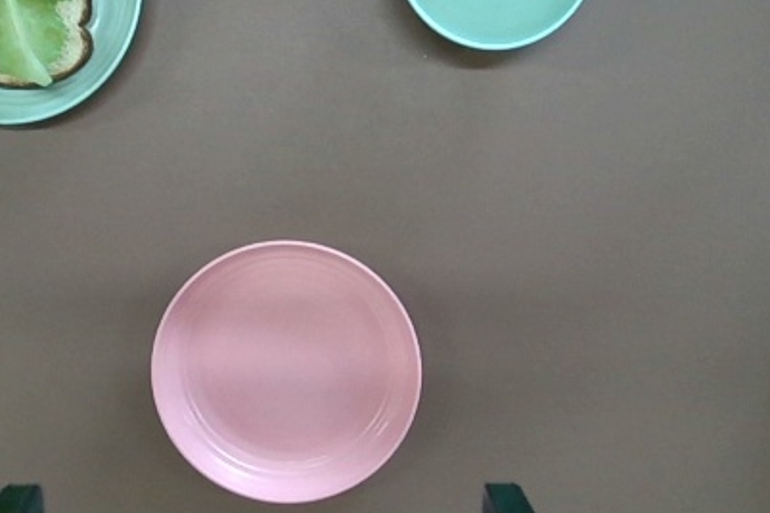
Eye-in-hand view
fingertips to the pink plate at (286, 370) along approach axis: 15 in
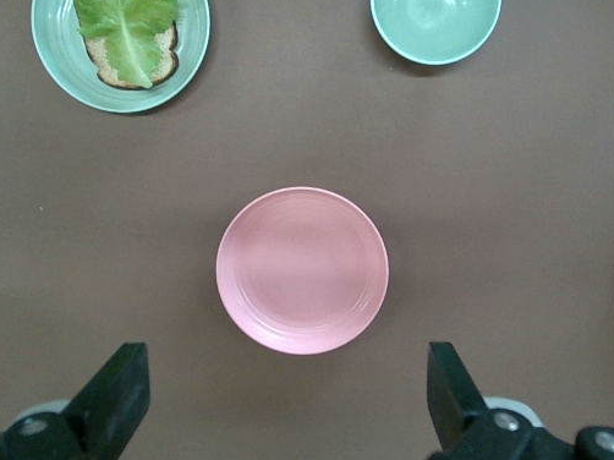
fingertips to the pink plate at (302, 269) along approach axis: 15 in
